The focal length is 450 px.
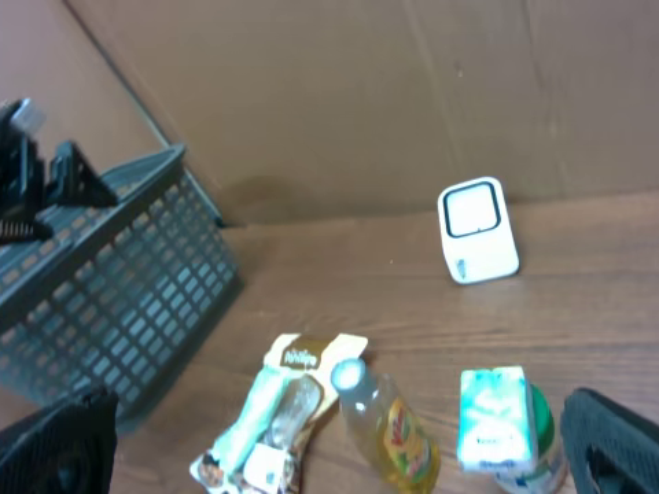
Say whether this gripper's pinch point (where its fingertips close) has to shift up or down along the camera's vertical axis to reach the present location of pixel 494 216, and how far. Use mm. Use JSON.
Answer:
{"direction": "up", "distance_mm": 74}

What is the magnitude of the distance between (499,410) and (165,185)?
1.904ft

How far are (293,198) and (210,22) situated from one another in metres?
0.365

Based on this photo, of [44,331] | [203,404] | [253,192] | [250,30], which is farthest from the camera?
[253,192]

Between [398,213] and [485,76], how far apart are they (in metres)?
0.303

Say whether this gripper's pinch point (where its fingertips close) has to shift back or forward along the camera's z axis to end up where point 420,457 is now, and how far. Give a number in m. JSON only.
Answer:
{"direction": "forward", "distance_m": 0.303}

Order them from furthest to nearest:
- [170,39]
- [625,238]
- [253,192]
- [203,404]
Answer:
[253,192] > [170,39] > [203,404] > [625,238]

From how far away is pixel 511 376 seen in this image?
1.117ft

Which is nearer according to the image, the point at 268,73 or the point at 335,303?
the point at 335,303

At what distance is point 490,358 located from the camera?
19.31 inches

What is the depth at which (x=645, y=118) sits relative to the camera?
1.696 ft

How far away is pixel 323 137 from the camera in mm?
802

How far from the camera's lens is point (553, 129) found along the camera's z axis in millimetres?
583

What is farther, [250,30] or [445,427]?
[250,30]

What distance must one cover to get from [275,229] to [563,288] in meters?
0.641

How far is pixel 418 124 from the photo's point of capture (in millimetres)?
682

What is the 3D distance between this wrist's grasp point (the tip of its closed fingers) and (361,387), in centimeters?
26.3

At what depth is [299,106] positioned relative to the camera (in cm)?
78.2

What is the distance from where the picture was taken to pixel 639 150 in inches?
21.41

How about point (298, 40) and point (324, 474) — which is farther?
point (298, 40)

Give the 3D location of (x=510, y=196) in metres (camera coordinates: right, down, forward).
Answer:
(0.284, -0.079, 0.685)

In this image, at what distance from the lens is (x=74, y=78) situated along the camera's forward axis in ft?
3.224

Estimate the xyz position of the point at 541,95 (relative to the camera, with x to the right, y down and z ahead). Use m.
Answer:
(0.275, -0.197, 0.561)

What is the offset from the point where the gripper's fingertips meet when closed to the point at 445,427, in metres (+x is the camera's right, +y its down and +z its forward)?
(0.116, 0.152, 0.358)

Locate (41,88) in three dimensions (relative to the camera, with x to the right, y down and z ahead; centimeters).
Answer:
(-59.0, -32.6, 93.3)

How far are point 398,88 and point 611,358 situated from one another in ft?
1.491

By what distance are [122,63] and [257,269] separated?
542 millimetres
